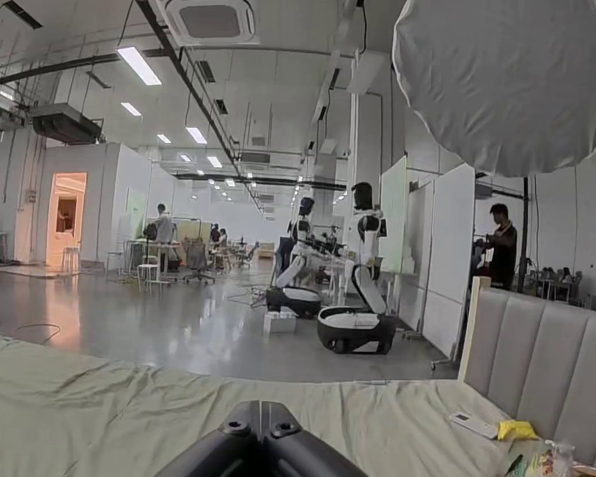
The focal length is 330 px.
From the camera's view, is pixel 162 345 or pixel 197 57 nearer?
pixel 162 345

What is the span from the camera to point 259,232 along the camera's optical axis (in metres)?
7.247

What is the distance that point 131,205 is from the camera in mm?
6727

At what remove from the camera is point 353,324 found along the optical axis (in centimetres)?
271.1

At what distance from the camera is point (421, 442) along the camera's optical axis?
0.632 meters

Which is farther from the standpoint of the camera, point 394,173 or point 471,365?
point 394,173

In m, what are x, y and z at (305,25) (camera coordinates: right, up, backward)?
(0.218, 3.816, -5.059)

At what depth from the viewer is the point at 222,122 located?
7.526 m

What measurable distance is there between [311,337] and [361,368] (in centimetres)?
85.2

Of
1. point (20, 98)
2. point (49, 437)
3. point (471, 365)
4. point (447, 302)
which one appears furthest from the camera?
point (20, 98)

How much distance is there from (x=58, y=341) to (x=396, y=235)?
146.69 inches

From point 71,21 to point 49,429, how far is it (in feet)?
20.922

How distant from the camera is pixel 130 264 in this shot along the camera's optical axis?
610.0cm

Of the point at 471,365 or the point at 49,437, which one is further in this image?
the point at 471,365

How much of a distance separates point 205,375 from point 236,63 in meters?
6.878

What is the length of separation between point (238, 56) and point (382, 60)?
11.507 ft

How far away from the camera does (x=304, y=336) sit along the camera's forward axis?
3.214m

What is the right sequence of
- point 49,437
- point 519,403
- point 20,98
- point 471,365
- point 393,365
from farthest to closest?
point 20,98
point 393,365
point 471,365
point 519,403
point 49,437

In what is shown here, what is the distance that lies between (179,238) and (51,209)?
125.27 inches

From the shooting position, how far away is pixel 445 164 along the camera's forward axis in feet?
21.656

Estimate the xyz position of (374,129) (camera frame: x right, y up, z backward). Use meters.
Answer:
(1.503, 2.103, -5.989)

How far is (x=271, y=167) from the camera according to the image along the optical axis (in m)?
7.392

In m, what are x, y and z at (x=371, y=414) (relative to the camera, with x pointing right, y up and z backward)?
(0.209, -0.467, -0.778)
